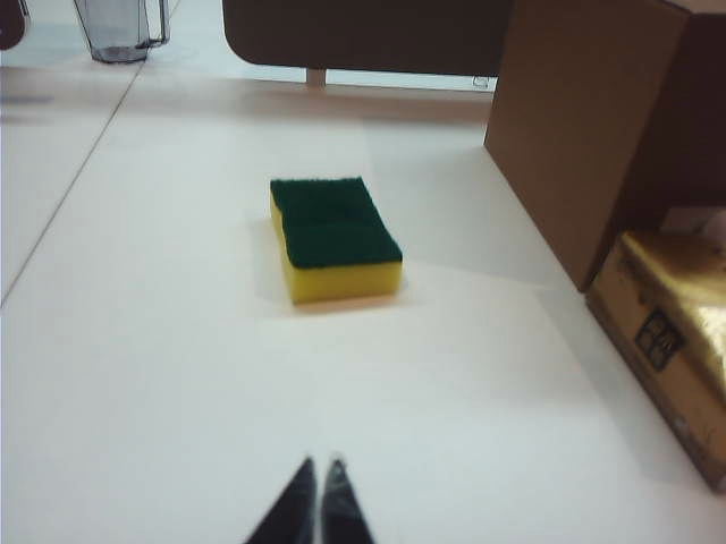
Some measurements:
Would the gripper have to move left or right to meet the box at (606, 138)? right
With 0.1 metres more along my pointing direction, would I still be short of the sponge at (342, 254)? Yes
0.6 metres forward along the gripper axis — would that still leave it short of the box at (606, 138)? No
Determine whether the gripper is lined up with the sponge at (342, 254) to a tolerance of 0.03 metres. No
